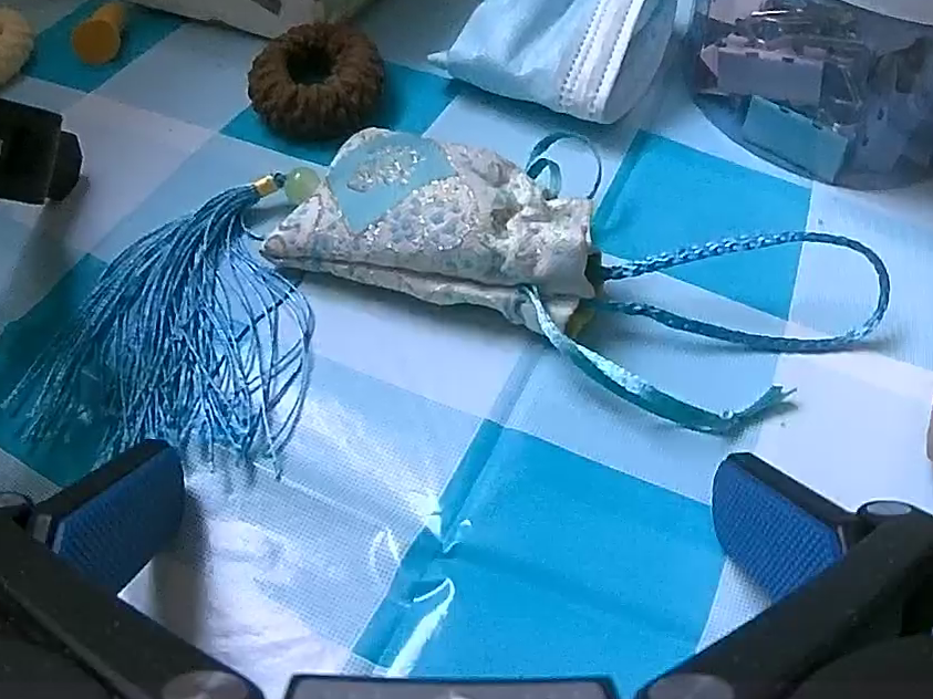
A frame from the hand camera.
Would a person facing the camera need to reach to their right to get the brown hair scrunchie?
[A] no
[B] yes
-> [B]
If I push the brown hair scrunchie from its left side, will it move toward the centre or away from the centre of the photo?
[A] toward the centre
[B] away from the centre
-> [A]
